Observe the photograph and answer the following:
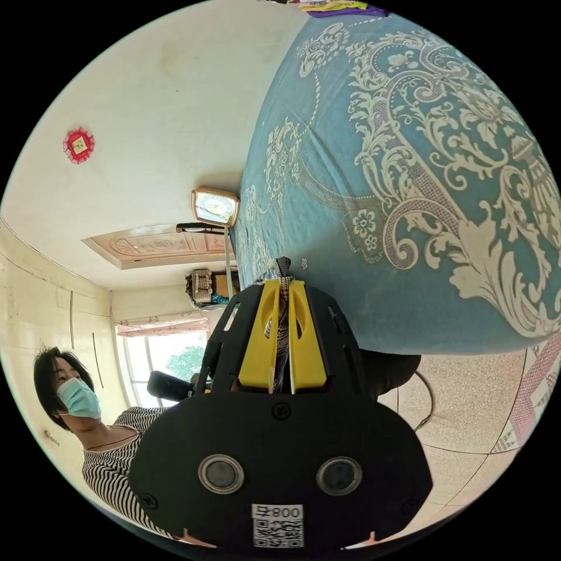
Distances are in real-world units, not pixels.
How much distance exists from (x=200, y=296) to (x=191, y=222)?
1.316m

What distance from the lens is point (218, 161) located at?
75.7 cm

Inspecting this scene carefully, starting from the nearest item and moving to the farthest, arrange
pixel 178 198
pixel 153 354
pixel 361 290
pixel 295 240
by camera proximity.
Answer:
pixel 361 290, pixel 295 240, pixel 178 198, pixel 153 354

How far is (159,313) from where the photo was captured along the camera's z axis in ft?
8.624

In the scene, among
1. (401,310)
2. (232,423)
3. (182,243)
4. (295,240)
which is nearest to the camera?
(232,423)

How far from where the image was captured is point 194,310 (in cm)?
286.9

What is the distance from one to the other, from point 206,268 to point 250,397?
106.56 inches

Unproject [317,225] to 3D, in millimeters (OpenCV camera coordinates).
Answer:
(63, -108, 286)

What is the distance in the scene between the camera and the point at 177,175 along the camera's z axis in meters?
0.761

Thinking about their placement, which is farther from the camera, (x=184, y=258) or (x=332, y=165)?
(x=184, y=258)

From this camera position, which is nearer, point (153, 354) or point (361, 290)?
point (361, 290)

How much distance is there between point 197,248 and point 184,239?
29.5 cm

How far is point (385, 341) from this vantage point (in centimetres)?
16.8

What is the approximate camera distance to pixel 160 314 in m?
2.634

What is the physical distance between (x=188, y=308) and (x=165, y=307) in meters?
0.476

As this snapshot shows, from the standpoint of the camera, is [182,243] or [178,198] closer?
[178,198]

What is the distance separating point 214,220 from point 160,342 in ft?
9.654

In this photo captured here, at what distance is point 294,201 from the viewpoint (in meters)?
0.361

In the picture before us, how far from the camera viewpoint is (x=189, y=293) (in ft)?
7.665

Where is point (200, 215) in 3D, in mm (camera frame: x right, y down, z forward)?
(-665, -549, 1151)

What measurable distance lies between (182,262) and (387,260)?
8.202 ft

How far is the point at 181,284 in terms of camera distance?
9.423ft

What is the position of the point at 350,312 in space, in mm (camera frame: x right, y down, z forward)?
(95, 39, 220)
